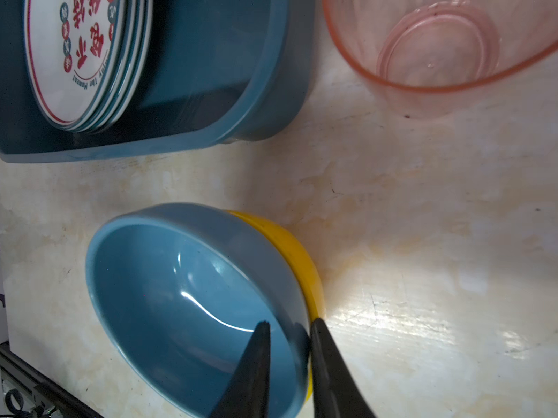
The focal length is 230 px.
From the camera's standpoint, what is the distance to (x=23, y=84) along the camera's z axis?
26.9cm

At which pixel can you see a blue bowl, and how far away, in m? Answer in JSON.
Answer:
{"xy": [181, 289], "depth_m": 0.152}

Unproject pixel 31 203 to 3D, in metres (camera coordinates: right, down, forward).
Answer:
(-0.409, -0.009, 0.408)

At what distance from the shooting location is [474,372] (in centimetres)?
12.8

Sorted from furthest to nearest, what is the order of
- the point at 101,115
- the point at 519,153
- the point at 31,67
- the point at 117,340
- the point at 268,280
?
the point at 31,67, the point at 101,115, the point at 117,340, the point at 519,153, the point at 268,280

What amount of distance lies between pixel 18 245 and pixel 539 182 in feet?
2.278

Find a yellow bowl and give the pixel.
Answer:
[290, 242]

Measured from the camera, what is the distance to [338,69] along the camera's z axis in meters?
0.146

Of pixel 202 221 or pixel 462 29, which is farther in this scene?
pixel 462 29

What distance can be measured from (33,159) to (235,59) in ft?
0.619

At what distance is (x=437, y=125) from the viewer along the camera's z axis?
12.4 centimetres

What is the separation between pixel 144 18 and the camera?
0.592 feet

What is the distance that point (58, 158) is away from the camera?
0.181 m

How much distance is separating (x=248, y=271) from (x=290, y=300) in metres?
0.020

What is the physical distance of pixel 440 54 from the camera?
11.9cm

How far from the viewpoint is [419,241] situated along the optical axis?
135 millimetres

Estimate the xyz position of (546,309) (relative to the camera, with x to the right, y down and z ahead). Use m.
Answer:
(0.131, 0.046, 0.111)

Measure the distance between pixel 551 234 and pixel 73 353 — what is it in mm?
544

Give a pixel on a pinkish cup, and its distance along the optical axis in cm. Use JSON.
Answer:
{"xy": [435, 54], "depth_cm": 12.0}

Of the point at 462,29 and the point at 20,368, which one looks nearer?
the point at 462,29
